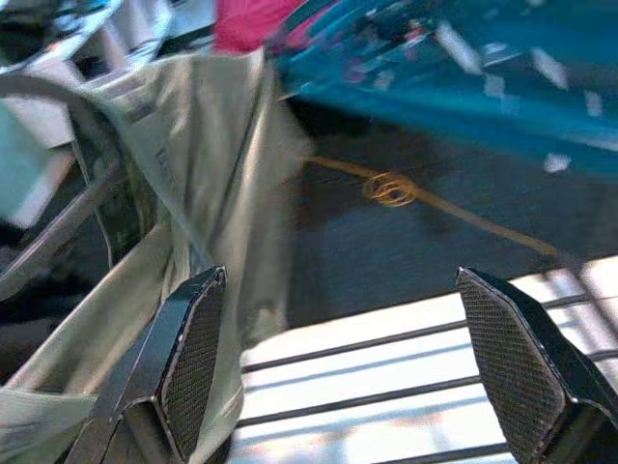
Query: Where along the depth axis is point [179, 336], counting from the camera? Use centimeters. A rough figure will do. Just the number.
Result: 8
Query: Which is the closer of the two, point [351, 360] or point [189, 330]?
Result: point [189, 330]
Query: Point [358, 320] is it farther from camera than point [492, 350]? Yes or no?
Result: Yes
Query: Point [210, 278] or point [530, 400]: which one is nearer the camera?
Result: point [530, 400]
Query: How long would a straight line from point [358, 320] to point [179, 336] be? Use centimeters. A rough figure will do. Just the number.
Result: 81
